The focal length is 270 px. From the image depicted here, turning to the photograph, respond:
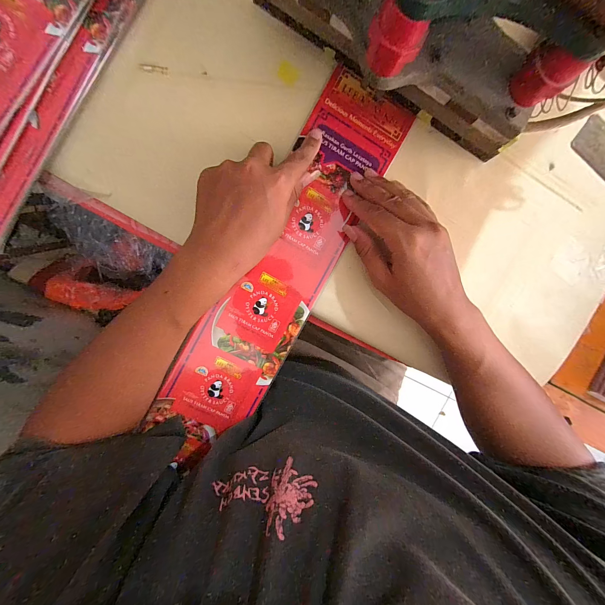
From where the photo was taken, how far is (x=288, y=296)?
0.308 m

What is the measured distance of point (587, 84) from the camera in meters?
0.226

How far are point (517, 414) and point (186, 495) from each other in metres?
0.363

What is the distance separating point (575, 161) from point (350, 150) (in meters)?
0.277

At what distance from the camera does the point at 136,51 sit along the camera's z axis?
0.901 feet

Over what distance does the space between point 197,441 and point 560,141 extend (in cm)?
55.7

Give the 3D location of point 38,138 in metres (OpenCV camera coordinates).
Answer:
(-0.259, -0.161, 0.266)

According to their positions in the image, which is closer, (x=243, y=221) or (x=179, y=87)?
(x=243, y=221)

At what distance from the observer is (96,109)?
27.7 cm

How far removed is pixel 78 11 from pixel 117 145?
0.364ft

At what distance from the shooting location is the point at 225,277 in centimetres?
24.5

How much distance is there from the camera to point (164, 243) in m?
0.304

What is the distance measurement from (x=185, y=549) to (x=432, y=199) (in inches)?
17.83

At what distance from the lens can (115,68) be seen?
27.4cm

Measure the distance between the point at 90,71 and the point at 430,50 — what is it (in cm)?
31.6

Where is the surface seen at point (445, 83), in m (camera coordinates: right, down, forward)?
(0.120, -0.184, 0.227)

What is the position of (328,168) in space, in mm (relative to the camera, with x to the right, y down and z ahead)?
(29, -150, 304)

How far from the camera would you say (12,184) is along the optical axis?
0.873 ft

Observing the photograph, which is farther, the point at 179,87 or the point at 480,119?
the point at 179,87

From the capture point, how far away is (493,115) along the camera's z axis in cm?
23.2
